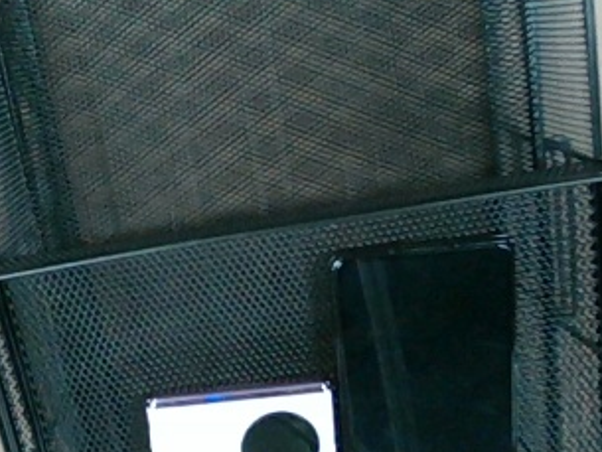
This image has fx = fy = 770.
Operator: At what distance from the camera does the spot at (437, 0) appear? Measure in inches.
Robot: That's 16.1 in.
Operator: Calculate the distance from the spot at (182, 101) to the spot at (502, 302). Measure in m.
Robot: It comes to 0.202 m.
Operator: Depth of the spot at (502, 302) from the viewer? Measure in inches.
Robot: Roughly 11.9 in from the viewpoint.
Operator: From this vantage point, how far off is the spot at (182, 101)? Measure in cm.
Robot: The spot at (182, 101) sits about 41.0 cm away.
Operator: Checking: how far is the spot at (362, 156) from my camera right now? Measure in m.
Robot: It's 0.427 m away.
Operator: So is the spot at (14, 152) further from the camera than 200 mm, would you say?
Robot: Yes.
